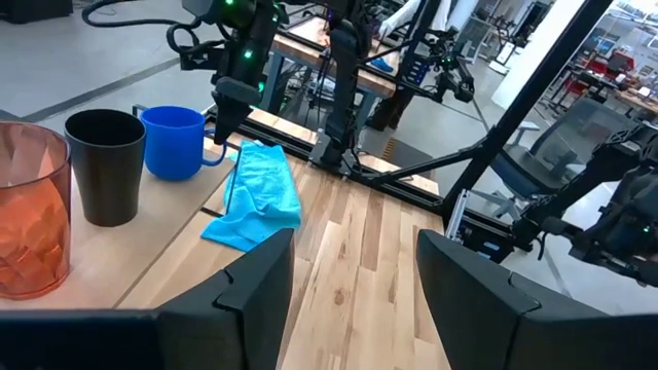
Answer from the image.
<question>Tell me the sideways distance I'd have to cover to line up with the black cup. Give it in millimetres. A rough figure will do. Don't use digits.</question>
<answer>left by two hundred fifty-one millimetres</answer>
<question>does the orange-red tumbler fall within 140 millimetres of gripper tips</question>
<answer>no</answer>
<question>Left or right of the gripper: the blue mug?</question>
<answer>left</answer>
